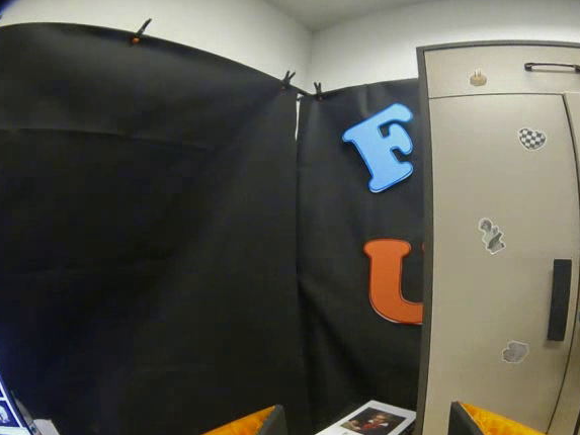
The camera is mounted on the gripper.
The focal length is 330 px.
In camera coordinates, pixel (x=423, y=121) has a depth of 21 inches.
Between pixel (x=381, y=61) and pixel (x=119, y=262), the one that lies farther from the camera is pixel (x=381, y=61).
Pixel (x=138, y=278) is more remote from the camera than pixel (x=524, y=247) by 14 inches.
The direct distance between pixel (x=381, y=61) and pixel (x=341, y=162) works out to 34 inches.
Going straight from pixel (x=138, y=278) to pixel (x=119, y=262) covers 3 inches.
